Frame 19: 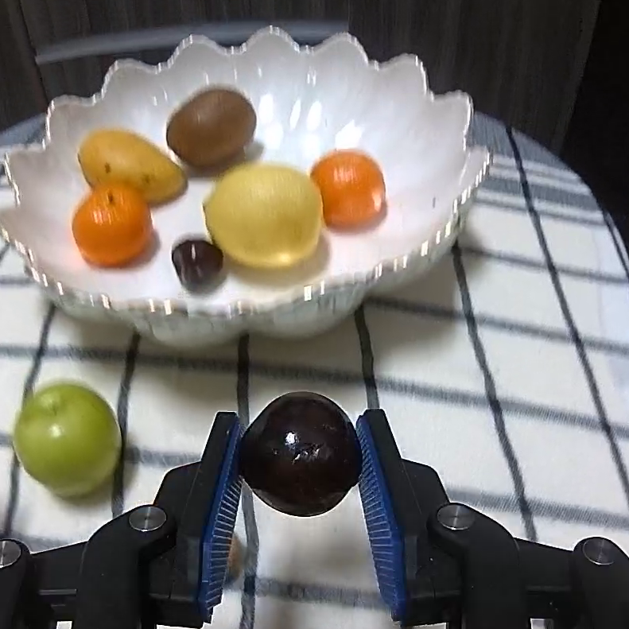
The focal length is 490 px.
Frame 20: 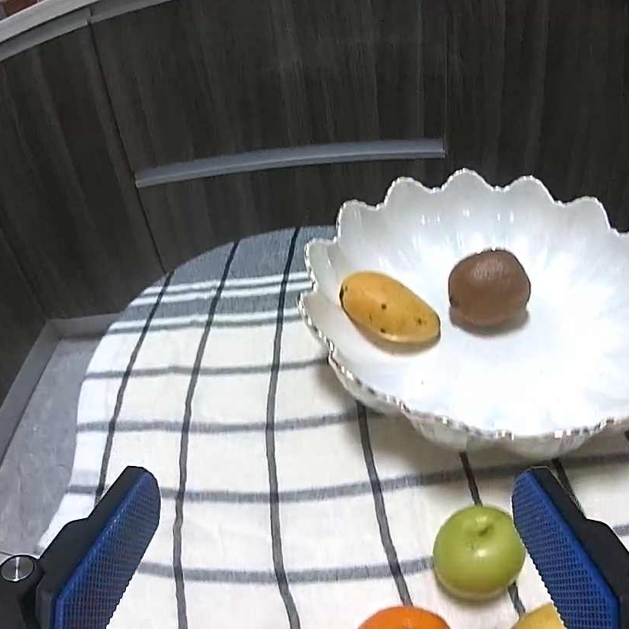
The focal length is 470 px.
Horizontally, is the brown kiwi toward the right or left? right
